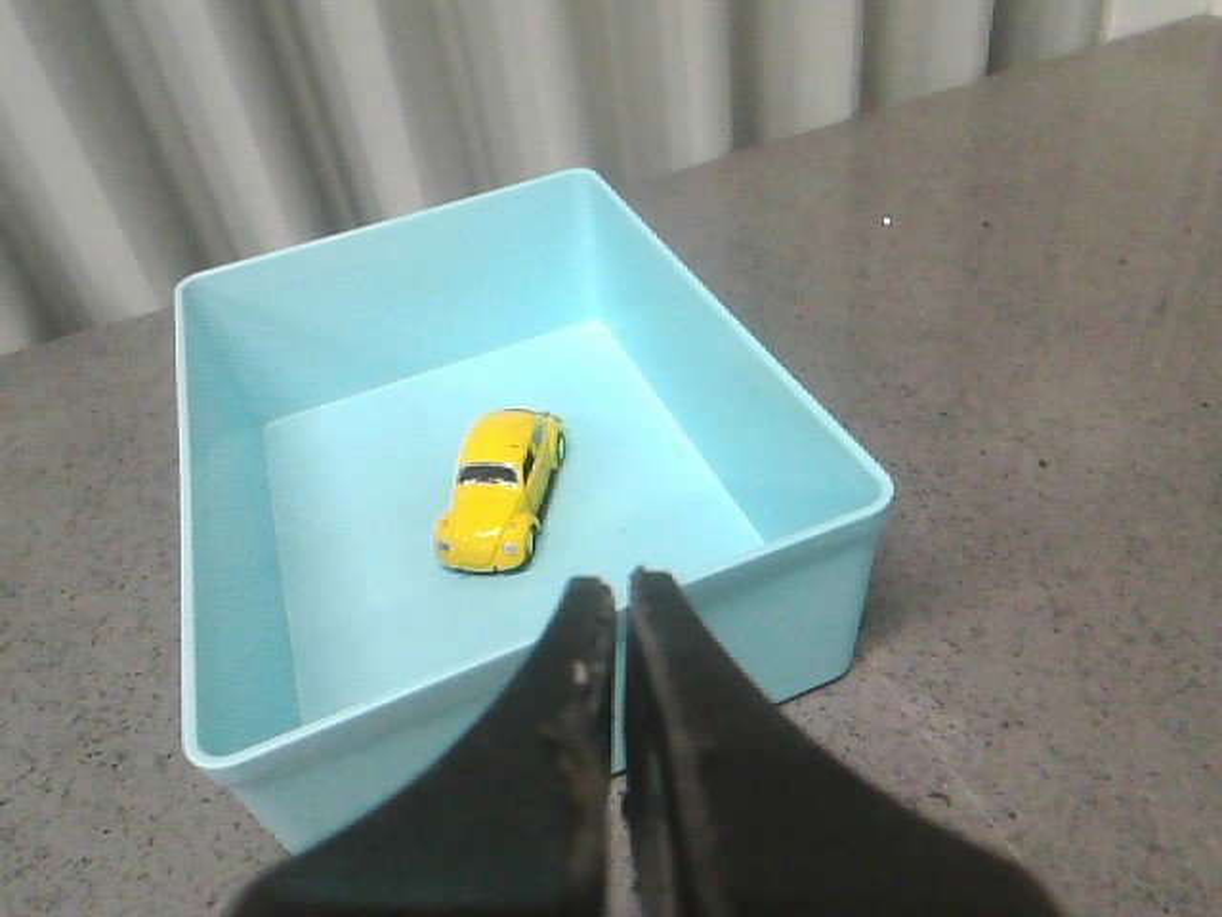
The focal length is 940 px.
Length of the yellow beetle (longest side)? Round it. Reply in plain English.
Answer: The maximum extent of the yellow beetle is roughly 9 cm.
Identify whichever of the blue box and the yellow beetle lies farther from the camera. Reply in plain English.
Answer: Of the blue box and the yellow beetle, the one sitting further away is the blue box.
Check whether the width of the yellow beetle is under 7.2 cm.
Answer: Yes
